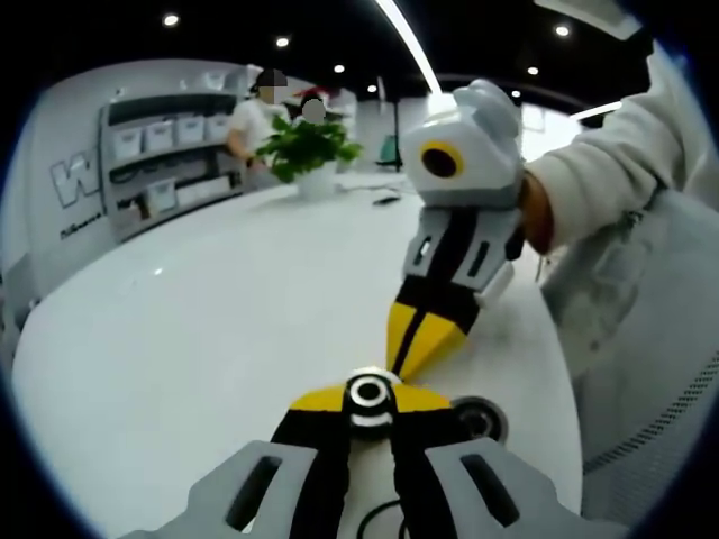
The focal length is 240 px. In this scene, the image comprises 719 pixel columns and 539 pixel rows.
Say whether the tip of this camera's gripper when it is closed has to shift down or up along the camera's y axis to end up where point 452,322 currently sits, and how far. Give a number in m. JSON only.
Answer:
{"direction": "up", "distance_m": 0.032}

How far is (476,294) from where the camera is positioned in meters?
0.124

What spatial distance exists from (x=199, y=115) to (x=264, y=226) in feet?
8.092

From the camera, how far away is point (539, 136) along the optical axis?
3328 mm

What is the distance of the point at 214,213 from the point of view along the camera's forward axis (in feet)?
2.476

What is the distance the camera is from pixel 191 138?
55.21 inches

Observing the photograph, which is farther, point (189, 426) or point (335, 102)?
point (335, 102)

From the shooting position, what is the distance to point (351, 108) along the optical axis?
375.9 cm

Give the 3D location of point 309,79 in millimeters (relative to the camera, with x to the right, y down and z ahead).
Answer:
(-933, -3319, 2920)

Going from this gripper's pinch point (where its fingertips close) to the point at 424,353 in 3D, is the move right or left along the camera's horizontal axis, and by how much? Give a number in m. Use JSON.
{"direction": "right", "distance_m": 0.031}

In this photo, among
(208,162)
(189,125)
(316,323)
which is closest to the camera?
(316,323)

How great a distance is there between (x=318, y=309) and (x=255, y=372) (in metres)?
0.089

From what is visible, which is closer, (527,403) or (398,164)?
(527,403)

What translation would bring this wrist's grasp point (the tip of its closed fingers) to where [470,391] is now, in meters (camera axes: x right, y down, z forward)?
(0.067, 0.018, 0.020)

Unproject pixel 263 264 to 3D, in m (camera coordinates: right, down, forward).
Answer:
(-0.145, -0.017, 0.320)

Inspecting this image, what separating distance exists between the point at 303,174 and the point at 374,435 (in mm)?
780

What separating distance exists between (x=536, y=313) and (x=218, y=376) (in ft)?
0.975

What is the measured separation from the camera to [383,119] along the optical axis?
4233 mm

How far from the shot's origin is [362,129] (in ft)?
14.706

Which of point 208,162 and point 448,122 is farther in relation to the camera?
point 208,162

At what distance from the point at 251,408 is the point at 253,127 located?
169.4 centimetres

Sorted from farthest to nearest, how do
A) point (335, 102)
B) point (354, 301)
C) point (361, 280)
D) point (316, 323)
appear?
1. point (335, 102)
2. point (361, 280)
3. point (354, 301)
4. point (316, 323)

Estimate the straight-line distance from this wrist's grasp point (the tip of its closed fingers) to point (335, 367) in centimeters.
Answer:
5.3

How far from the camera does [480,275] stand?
0.127 m

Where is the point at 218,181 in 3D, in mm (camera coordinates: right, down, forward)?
(-1563, -1017, 2058)

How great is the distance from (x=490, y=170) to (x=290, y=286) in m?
0.228

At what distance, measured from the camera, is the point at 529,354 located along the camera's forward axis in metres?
0.156
